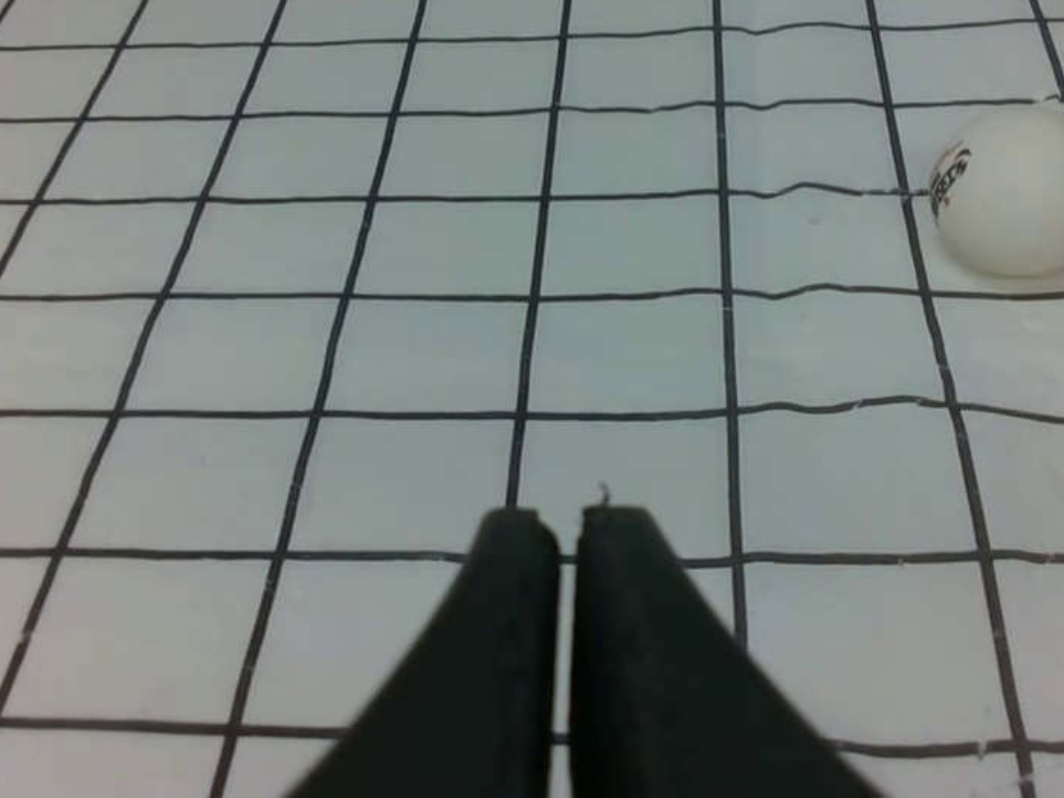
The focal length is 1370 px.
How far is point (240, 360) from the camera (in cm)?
33.0
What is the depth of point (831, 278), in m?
0.335
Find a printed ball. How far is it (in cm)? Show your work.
Location: (1017, 191)
Endpoints: (1007, 107), (1033, 278)
Size in the image = √((1033 - 1007)² + (278 - 107)²) = 173 px
True size ≈ 4.0 cm
Distance from the camera = focal length × true size / size in the image = 1370 × 4.0 / 173 = 31.7 cm
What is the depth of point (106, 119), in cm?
40.3
